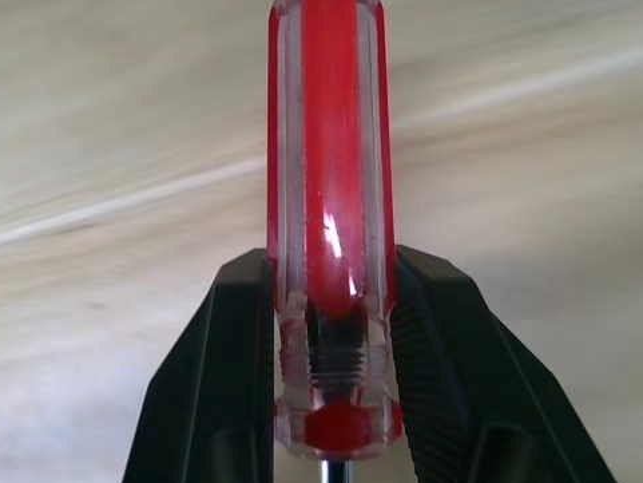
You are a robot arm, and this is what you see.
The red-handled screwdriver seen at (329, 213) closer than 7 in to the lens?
Yes.
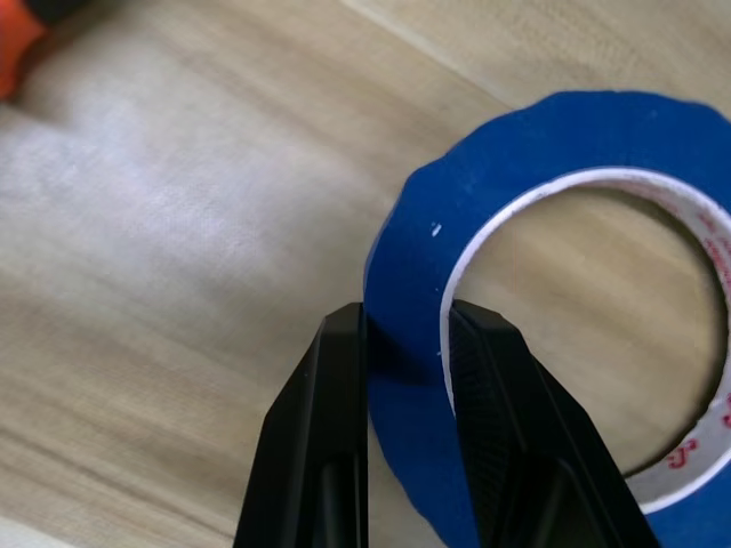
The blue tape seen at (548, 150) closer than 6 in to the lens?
Yes.
